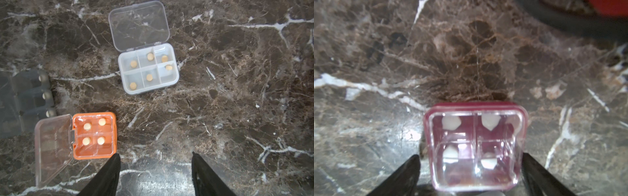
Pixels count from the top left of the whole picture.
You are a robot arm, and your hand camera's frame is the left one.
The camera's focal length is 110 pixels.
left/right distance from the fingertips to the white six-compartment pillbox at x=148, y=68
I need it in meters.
Estimate: 0.01 meters to the left.
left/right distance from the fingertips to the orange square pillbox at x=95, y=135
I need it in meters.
Estimate: 0.10 meters to the left.
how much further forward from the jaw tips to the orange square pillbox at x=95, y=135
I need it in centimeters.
It's 7 centimeters.
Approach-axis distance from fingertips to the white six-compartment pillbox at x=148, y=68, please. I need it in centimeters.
Roughly 12 centimeters.
